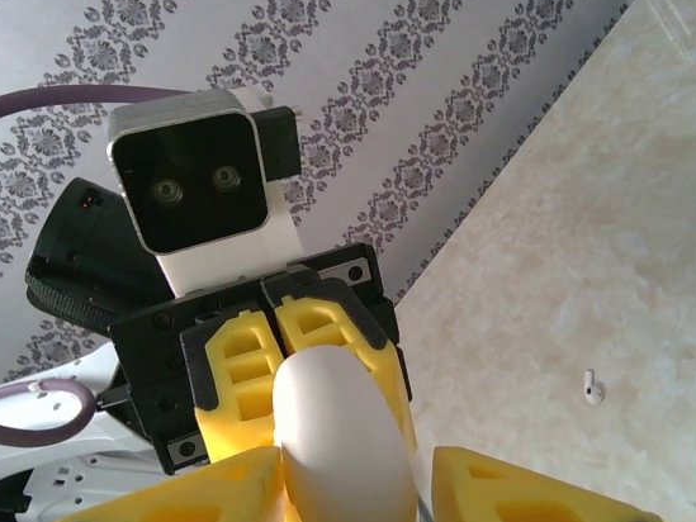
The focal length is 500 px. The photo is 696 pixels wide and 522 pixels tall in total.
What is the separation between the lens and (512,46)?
0.71m

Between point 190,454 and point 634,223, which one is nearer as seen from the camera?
point 190,454

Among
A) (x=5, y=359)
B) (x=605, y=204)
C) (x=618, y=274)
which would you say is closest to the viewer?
(x=618, y=274)

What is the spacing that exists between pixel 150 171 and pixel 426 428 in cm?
47.5

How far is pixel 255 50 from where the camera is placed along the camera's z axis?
618mm

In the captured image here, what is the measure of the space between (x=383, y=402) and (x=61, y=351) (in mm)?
699

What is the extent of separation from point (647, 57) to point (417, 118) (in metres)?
0.29

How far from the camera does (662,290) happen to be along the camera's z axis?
16.53 inches

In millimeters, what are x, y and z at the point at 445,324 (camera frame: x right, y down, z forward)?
(122, 80, 617)

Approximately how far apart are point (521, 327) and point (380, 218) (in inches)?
11.60

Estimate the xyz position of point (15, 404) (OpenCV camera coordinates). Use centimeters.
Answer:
(-21.8, 9.4, 32.4)

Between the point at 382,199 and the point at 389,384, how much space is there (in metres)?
0.62

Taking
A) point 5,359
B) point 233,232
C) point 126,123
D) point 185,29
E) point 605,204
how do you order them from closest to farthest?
point 126,123
point 233,232
point 605,204
point 185,29
point 5,359

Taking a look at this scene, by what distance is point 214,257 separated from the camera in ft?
0.59

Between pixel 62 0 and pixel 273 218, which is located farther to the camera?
pixel 62 0

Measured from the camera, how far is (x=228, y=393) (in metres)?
0.13

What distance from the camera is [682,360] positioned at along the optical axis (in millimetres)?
376

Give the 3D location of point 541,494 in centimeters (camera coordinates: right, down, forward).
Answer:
(2.8, 3.3, 6.9)

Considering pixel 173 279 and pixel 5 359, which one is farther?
pixel 5 359

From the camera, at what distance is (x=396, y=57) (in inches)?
26.48

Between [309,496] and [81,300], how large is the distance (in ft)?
0.63

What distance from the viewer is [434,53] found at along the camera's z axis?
0.69 m

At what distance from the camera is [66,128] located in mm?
583
